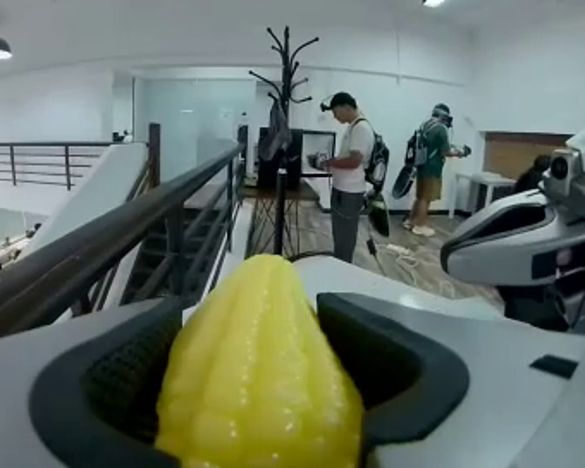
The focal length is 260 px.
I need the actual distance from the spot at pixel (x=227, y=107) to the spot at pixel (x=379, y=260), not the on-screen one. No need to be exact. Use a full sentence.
In the real scene, the spot at pixel (x=227, y=107) and the spot at pixel (x=379, y=260) are separated by 3.8 m, point to point.
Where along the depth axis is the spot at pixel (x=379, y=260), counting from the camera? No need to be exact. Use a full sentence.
The estimated depth of the spot at pixel (x=379, y=260) from the camera is 2.8 m.
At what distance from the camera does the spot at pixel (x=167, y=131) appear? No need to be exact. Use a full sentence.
In camera coordinates, the spot at pixel (x=167, y=131) has a depth of 4.6 m.
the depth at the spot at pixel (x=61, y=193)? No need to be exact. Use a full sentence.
Measured from the camera, the spot at pixel (x=61, y=193) is 3.4 m away.
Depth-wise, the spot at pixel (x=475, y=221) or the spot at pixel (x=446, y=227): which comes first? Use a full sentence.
Of the two, the spot at pixel (x=475, y=221) and the spot at pixel (x=446, y=227), the one nearest the camera is the spot at pixel (x=475, y=221).
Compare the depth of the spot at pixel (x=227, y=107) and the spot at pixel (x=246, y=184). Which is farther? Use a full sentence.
Looking at the spot at pixel (x=227, y=107) and the spot at pixel (x=246, y=184), the one further back is the spot at pixel (x=227, y=107).
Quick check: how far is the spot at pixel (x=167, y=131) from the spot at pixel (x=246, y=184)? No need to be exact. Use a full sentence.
The spot at pixel (x=167, y=131) and the spot at pixel (x=246, y=184) sit about 3.7 m from each other.
